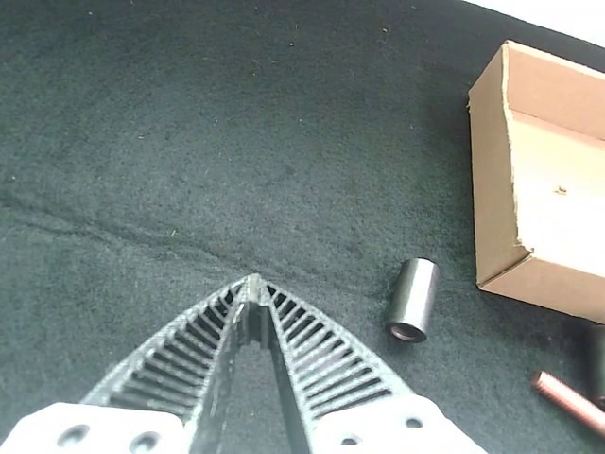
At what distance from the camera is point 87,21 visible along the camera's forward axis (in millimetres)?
282

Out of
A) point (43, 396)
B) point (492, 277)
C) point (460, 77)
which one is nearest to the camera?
point (43, 396)

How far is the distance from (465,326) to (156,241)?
0.529ft

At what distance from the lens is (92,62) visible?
261 mm

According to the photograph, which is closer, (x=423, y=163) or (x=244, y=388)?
(x=244, y=388)

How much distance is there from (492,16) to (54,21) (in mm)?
380

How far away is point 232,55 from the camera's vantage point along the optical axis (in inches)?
11.66

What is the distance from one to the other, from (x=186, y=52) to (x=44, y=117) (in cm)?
10.1

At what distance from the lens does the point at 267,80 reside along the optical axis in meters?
0.289

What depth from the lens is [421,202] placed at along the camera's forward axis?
26.1 cm

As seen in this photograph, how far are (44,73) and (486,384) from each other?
0.288 m

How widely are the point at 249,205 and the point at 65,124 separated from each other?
0.108m

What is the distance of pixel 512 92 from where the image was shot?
1.046ft

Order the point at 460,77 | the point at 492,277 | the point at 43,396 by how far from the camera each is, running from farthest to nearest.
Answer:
the point at 460,77 → the point at 492,277 → the point at 43,396

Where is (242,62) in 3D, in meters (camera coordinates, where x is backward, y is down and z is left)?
(-0.294, -0.107, 0.035)

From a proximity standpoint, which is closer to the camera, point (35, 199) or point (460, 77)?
point (35, 199)

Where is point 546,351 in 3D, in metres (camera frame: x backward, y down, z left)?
(-0.224, 0.069, -0.132)

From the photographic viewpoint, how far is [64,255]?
0.198m

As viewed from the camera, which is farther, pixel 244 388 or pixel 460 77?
pixel 460 77

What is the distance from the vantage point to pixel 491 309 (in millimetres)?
231

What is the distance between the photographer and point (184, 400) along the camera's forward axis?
85mm

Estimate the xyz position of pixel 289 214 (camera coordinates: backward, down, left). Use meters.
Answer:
(-0.233, -0.003, 0.002)

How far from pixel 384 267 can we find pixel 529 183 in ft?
0.440
